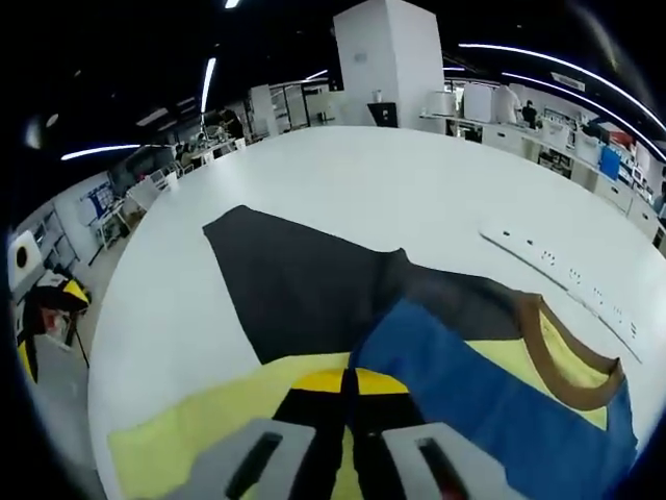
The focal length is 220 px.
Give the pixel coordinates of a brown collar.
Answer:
[567, 365]

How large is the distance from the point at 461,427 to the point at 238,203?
467 mm

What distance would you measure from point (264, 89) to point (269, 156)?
5757mm

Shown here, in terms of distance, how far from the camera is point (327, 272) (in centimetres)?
20.3

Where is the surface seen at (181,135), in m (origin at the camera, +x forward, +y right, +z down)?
(3.815, -4.337, -3.446)

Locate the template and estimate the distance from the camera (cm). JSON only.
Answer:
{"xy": [297, 286], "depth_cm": 19.4}

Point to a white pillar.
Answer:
(390, 57)

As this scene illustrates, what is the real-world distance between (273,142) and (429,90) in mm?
2261

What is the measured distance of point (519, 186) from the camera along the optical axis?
0.319 metres

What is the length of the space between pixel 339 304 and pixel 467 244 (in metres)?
0.153

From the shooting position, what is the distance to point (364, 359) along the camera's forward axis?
0.128 meters

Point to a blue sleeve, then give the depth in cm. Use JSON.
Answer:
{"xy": [469, 379], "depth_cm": 10.9}

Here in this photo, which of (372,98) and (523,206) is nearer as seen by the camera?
(523,206)

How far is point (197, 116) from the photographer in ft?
12.422

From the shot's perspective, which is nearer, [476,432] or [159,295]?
[476,432]

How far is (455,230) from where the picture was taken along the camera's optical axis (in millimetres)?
231

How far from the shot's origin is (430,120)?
2186mm

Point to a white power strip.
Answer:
(547, 272)

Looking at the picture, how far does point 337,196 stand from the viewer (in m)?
0.335

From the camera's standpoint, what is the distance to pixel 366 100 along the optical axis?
221.5 centimetres

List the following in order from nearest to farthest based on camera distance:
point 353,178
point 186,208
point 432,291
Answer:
point 432,291 → point 353,178 → point 186,208

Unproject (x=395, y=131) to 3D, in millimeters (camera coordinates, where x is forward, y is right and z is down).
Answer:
(811, 221, -585)
